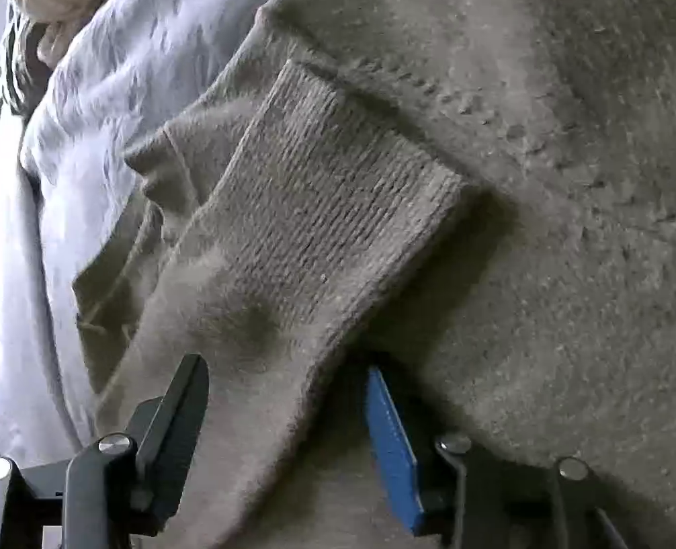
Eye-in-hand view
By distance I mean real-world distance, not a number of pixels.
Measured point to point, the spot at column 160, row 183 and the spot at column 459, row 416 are 6.5 inches apart.
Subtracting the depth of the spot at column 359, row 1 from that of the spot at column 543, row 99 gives -1.2 inches.
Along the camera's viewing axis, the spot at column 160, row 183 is 7.3 inches out.
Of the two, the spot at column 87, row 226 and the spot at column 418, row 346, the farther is the spot at column 87, row 226.
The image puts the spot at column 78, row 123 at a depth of 10.8 inches.
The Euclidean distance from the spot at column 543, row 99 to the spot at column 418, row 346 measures 2.7 inches.
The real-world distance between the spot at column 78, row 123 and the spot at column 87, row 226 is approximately 3.5 inches.
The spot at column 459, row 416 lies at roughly 3.8 inches from the camera.
